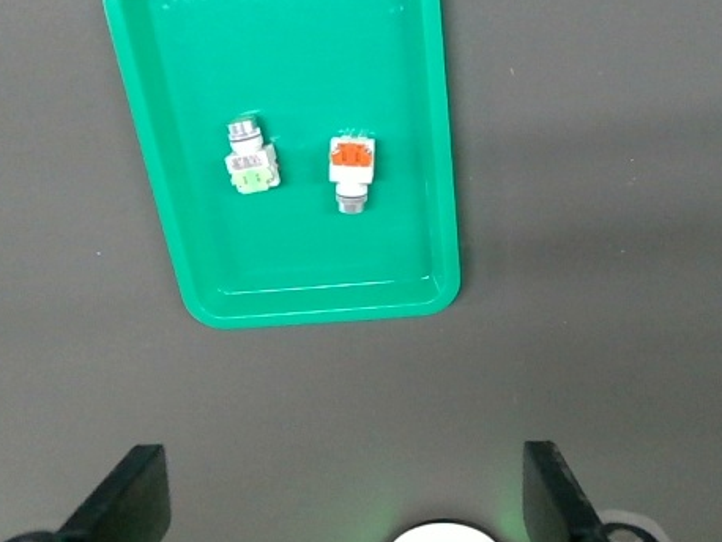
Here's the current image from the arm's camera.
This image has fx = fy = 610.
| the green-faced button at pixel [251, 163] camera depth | 52 centimetres |
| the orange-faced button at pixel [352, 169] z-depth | 52 centimetres |
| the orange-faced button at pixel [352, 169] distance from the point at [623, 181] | 24 centimetres |
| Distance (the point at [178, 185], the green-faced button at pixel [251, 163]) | 8 centimetres |
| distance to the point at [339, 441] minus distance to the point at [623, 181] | 15 centimetres |
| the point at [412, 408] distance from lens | 65 centimetres |
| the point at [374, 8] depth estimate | 49 centimetres |
